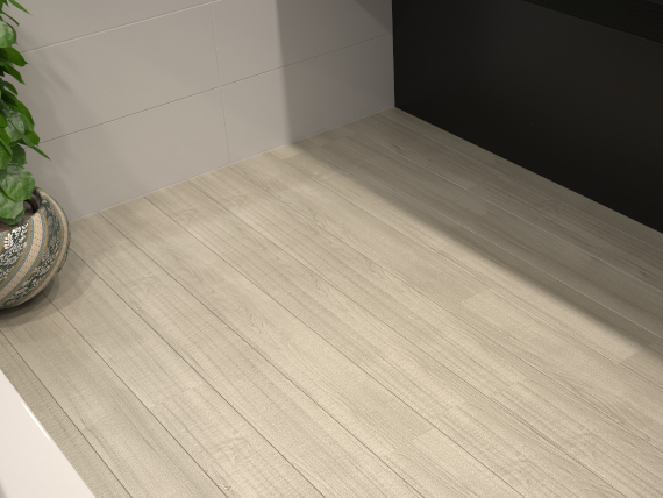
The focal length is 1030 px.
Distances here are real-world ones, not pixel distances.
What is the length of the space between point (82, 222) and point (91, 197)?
86 millimetres

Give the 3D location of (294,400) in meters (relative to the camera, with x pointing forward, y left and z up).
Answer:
(2.42, 0.09, -0.36)

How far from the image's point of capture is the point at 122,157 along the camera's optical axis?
324cm

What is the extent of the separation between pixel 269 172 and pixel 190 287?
2.31ft

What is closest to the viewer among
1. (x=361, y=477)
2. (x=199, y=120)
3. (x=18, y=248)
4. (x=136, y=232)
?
(x=361, y=477)

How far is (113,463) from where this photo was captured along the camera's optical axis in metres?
2.27

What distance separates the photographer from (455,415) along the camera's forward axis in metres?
2.34

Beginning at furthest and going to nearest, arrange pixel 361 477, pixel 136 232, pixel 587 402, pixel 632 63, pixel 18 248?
1. pixel 136 232
2. pixel 632 63
3. pixel 18 248
4. pixel 587 402
5. pixel 361 477

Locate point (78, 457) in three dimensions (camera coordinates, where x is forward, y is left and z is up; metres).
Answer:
(2.29, 0.57, -0.47)

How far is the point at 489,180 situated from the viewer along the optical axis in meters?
3.30

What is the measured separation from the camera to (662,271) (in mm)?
2795

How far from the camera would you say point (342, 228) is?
310 cm

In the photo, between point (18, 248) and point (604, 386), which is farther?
point (18, 248)

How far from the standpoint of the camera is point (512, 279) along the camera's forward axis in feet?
9.20

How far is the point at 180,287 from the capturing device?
2.87 meters

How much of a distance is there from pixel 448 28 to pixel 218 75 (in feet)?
2.55

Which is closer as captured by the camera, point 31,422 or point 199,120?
point 31,422

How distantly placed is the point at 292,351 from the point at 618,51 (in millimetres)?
1232

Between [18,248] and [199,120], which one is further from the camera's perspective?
[199,120]

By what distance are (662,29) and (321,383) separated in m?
1.10

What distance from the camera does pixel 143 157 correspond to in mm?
3288

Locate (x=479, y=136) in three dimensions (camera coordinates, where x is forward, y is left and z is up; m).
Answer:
(3.49, -0.50, 0.38)

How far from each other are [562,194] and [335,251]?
752 mm
